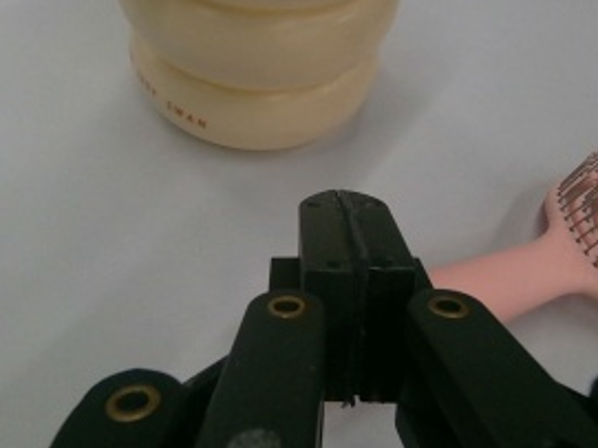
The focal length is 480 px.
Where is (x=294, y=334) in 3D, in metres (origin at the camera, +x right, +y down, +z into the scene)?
(-0.001, 0.015, 0.067)

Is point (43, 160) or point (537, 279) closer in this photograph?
point (537, 279)

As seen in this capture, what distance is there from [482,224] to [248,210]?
0.312ft

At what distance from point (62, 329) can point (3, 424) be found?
0.104 ft

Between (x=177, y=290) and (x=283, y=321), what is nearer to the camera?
(x=283, y=321)

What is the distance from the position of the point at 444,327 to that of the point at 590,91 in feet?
0.753

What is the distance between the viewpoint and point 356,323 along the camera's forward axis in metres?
0.081

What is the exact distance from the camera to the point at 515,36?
0.259 metres

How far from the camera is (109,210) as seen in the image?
18.1 centimetres

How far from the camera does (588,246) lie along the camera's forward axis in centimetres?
17.3

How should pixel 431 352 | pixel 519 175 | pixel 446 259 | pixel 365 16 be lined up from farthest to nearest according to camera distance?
pixel 519 175, pixel 446 259, pixel 365 16, pixel 431 352

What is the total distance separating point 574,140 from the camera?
0.225 meters

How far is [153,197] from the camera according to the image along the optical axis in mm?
186

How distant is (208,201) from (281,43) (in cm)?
6.7

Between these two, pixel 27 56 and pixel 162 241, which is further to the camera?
pixel 27 56

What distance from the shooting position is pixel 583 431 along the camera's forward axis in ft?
0.169

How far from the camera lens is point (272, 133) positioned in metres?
0.184

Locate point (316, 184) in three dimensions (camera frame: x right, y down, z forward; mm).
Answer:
(7, -16, 198)

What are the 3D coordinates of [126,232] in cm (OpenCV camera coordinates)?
(-6.4, 0.3, 17.8)

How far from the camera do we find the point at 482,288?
15.3 centimetres

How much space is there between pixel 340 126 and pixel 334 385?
15.0 centimetres

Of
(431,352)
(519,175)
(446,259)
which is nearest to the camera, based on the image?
(431,352)

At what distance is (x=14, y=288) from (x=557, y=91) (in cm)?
25.6
